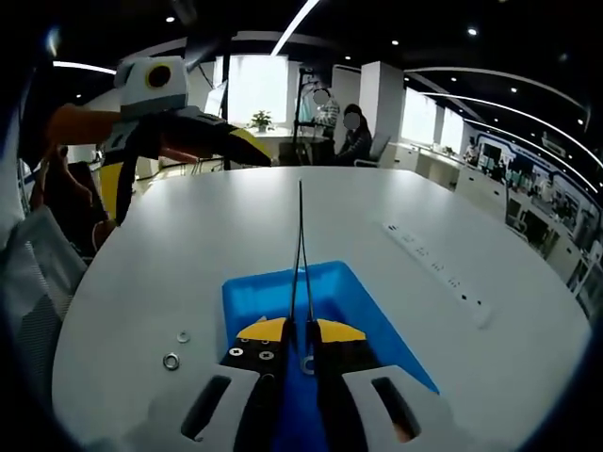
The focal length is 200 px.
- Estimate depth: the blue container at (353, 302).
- Approx. 177 millimetres
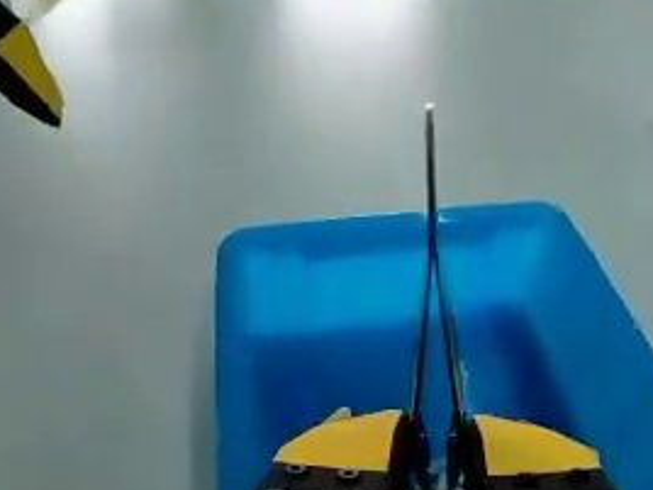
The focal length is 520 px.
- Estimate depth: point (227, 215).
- Approx. 255 millimetres
